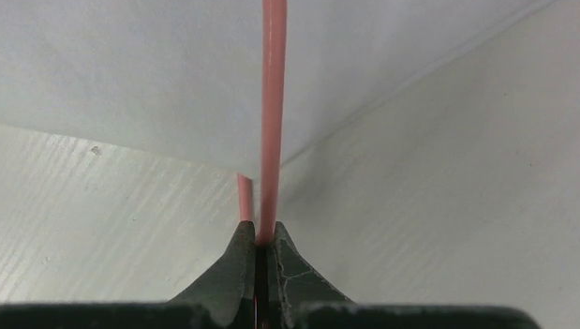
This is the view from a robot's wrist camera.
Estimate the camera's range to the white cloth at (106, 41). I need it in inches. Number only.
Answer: 5.5
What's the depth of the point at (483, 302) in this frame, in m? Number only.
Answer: 0.177
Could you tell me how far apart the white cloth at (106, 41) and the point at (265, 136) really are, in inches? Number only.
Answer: 2.6
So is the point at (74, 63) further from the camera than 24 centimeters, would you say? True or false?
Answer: False.
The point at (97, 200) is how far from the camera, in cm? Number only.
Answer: 15.6
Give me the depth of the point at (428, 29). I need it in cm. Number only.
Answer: 14.7
